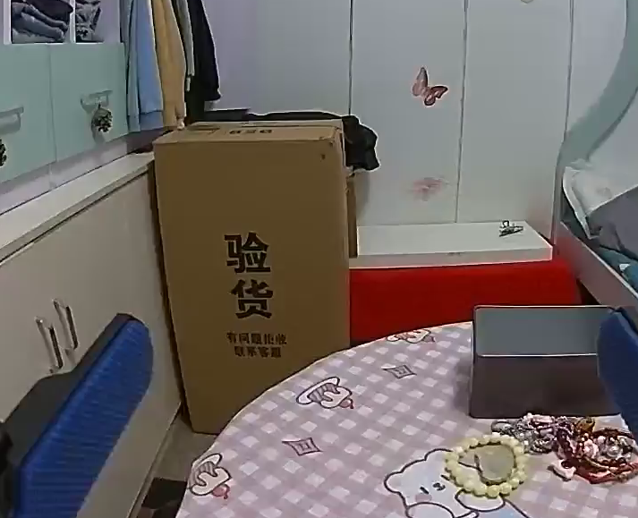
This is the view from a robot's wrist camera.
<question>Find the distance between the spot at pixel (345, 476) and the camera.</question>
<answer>41.4 centimetres</answer>
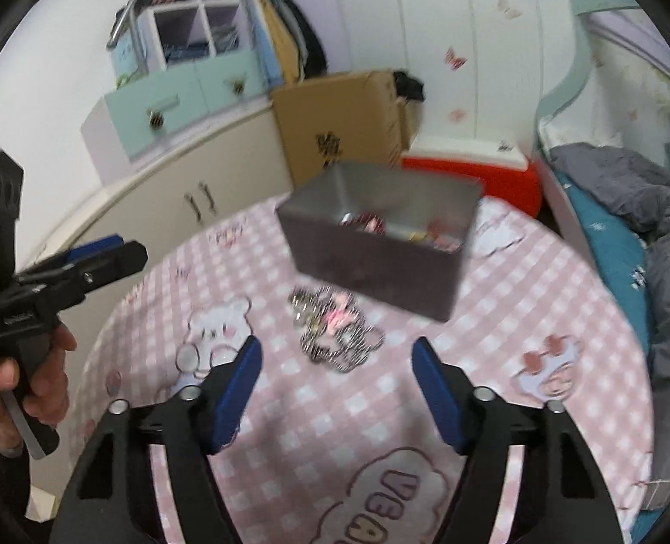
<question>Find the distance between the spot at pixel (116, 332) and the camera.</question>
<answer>23.3 centimetres</answer>
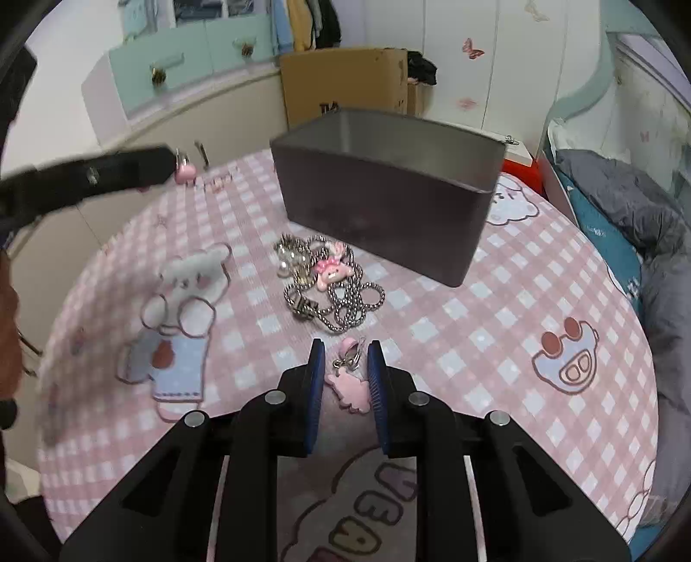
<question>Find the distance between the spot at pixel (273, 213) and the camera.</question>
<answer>21.7 centimetres</answer>
